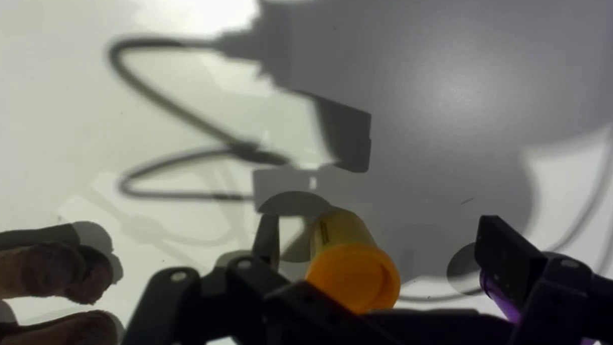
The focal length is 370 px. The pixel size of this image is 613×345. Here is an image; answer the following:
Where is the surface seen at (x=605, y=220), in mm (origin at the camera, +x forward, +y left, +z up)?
(253, -206, -33)

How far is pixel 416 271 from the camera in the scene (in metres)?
0.261

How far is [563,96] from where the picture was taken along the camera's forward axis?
21.4 centimetres

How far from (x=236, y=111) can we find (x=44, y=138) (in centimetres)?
10.7

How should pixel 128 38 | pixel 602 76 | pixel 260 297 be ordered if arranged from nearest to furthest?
pixel 260 297 → pixel 128 38 → pixel 602 76

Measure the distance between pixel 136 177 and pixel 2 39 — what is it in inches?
3.58

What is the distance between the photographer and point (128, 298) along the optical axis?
25.5 centimetres

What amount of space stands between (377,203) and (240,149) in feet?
0.302

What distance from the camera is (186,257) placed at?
244 millimetres

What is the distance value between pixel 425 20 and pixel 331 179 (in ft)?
0.332

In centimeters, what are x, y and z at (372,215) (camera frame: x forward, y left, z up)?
(24.0, -4.3, -2.8)

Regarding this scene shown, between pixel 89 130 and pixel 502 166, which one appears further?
pixel 502 166

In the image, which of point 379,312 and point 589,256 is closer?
point 379,312

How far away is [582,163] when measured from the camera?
23.3cm

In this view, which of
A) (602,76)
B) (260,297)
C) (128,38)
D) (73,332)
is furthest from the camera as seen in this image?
(73,332)

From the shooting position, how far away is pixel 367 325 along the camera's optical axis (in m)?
0.080

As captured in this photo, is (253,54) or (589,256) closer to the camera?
(253,54)

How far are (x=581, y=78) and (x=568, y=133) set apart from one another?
0.108 ft

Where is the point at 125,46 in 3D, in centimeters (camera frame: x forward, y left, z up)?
(18.8, 9.2, 6.4)

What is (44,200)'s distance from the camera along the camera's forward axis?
0.726 feet

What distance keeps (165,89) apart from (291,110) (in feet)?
0.223

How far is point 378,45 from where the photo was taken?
0.196m

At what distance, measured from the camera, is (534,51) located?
202 millimetres
